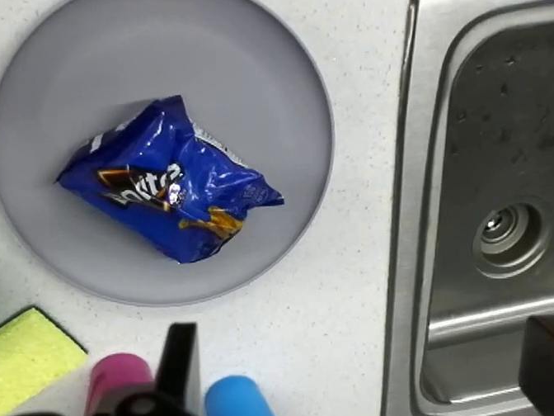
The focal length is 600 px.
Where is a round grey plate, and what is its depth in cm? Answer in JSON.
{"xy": [266, 84], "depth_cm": 46.1}
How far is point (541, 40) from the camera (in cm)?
63.0
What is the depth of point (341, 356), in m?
0.63
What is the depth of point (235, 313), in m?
0.57
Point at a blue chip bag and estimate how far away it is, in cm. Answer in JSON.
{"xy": [177, 182], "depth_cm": 43.3}
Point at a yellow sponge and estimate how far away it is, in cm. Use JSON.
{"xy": [24, 366], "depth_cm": 52.8}
